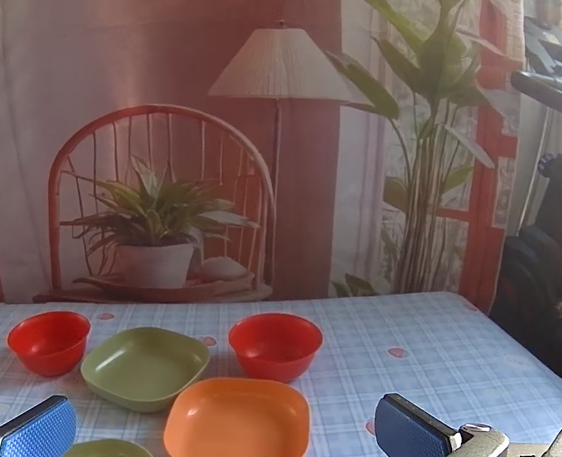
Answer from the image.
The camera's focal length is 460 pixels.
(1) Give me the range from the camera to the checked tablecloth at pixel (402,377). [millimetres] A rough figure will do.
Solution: 562 mm
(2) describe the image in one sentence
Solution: A robot gripper faces a table with a blue checked cloth and several colorful dishes on it, in front of a printed backdrop showing a chair, a lamp and plants.
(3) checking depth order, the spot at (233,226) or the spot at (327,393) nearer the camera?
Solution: The spot at (327,393)
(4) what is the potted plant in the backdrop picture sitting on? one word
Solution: chair
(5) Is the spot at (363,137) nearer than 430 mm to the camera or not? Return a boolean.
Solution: False
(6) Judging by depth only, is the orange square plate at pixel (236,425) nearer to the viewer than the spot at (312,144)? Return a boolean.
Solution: True
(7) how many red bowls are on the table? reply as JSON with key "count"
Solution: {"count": 2}
